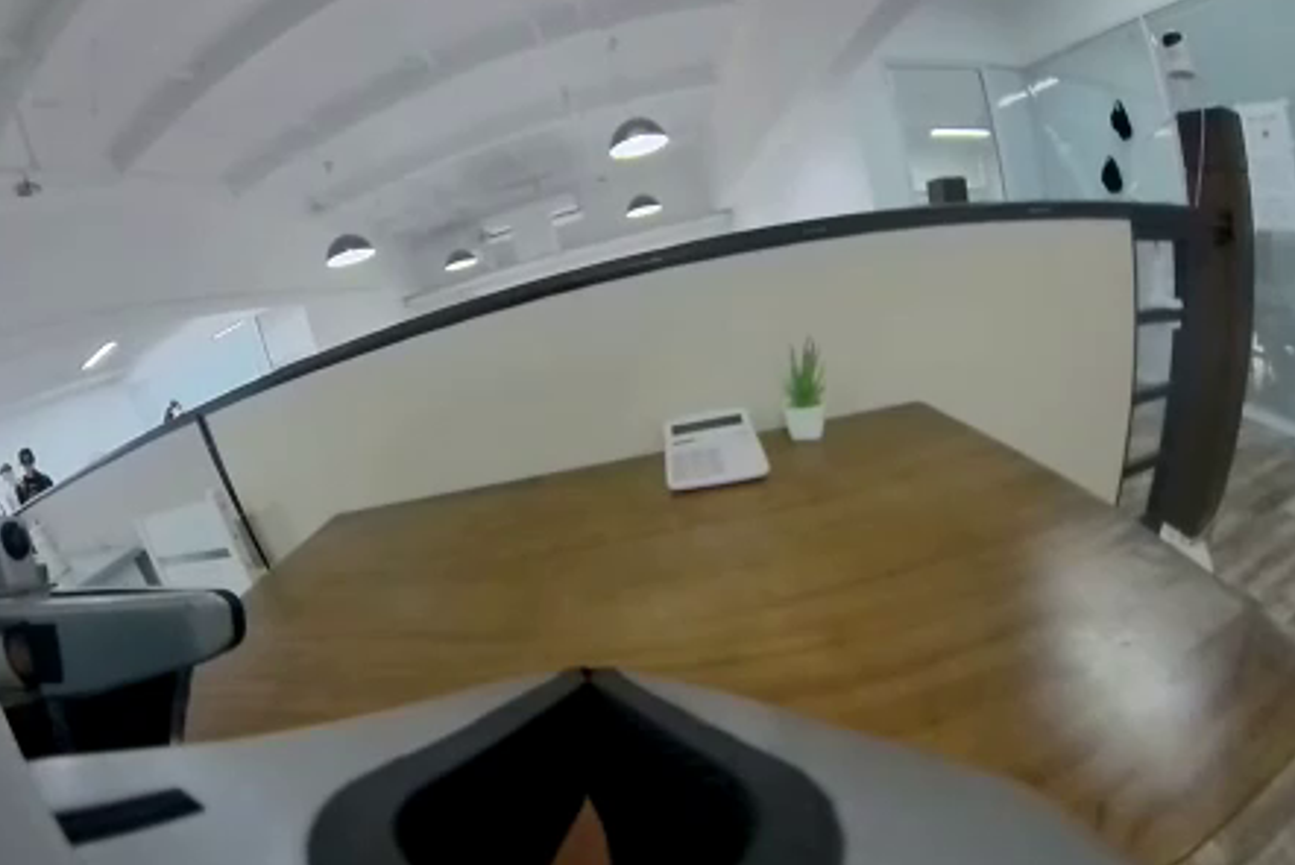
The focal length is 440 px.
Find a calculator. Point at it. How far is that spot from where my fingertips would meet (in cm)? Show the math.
Where the fingertips would meet: at (568, 657), depth: about 10.7 cm
Calculator: at (713, 453), depth: about 54.4 cm
Ahead = object depth - fingertip depth = 54.4 - 10.7 = 43.7 cm
Right of the fingertips: about 15.4 cm
Down from the fingertips: about -4.9 cm
Distance = sqrt(ahead^2 + right^2 + down^2) = sqrt(43.7^2 + 15.4^2 + (-4.9)^2) = 46.6 cm
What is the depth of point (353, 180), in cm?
397.8
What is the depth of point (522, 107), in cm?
360.2
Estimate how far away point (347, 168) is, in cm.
380.2
